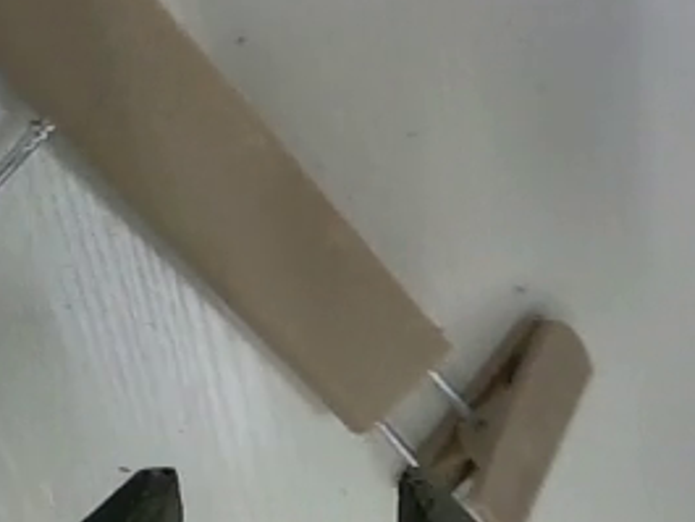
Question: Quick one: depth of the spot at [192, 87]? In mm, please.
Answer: About 194 mm

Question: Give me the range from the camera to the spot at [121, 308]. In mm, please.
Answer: About 198 mm

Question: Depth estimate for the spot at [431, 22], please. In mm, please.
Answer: About 227 mm

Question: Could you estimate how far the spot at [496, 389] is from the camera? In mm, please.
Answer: About 245 mm

